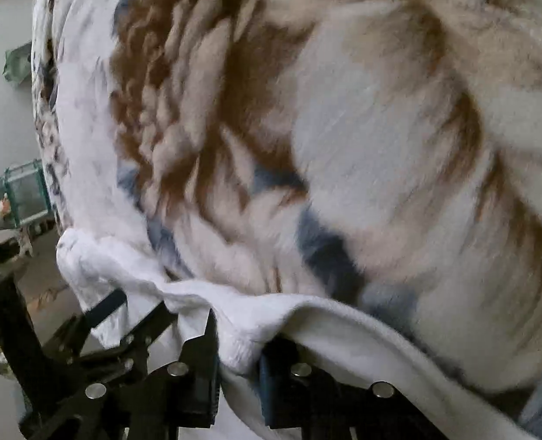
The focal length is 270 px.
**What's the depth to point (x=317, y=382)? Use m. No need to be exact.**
0.07 m, roughly.

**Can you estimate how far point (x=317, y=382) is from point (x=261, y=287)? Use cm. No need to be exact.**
Just about 5 cm.

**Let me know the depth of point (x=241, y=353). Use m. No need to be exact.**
Roughly 0.09 m.

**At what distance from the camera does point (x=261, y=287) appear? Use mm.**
It's roughly 106 mm from the lens.

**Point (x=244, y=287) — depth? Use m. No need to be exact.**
0.11 m from the camera.

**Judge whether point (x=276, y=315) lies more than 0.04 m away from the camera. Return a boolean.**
true

